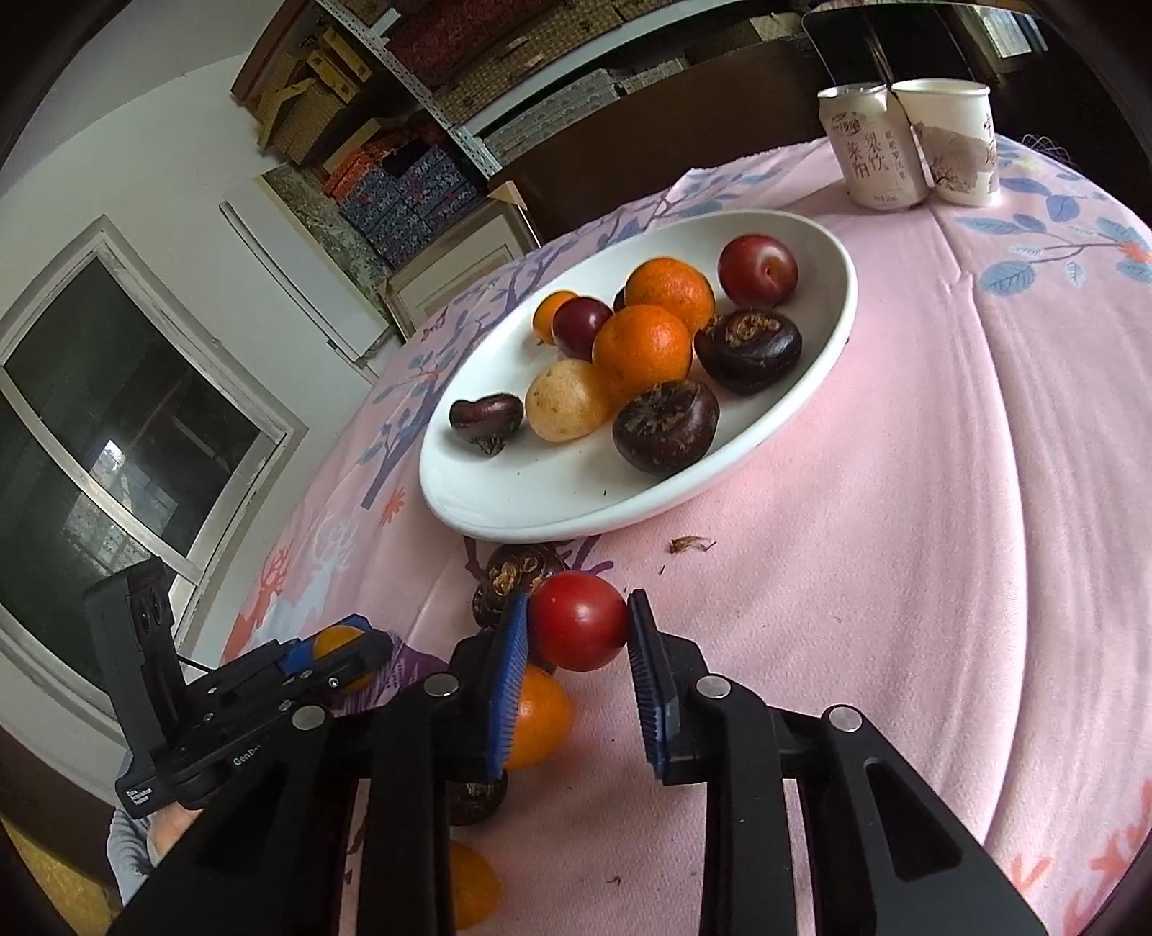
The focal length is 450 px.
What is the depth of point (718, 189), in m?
0.352
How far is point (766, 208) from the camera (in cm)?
28.5
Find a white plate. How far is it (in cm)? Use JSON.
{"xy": [503, 496], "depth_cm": 22.0}
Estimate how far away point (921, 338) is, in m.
0.140
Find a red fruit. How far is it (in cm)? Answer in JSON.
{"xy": [577, 621], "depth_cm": 11.2}
